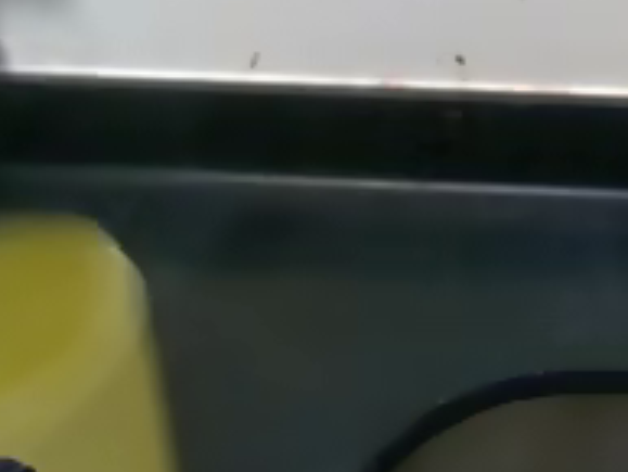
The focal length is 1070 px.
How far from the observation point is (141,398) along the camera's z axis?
0.28 metres

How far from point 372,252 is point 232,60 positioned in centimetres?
12.9

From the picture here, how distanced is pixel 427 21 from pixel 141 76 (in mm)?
147

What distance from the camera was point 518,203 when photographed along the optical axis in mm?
498

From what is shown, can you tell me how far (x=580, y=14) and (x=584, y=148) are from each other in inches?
2.48

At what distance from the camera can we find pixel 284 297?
0.45 m

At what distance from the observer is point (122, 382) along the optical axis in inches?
10.40

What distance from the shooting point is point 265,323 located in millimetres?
439

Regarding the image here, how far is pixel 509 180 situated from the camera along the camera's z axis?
50.9 cm

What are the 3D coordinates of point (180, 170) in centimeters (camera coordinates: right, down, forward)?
(-6.2, -3.3, 55.8)

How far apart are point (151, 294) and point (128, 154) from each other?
0.386 ft

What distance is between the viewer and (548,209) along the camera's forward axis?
48.9cm

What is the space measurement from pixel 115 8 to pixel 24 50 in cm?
5.6

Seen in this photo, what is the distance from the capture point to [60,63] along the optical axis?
1.857 ft

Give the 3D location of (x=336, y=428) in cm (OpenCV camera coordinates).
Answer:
(1.0, 6.5, 37.7)

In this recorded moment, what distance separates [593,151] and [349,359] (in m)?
0.17

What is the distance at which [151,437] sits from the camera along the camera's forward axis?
28.2 cm

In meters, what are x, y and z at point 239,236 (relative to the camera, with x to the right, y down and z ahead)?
(-0.031, -0.001, 0.502)
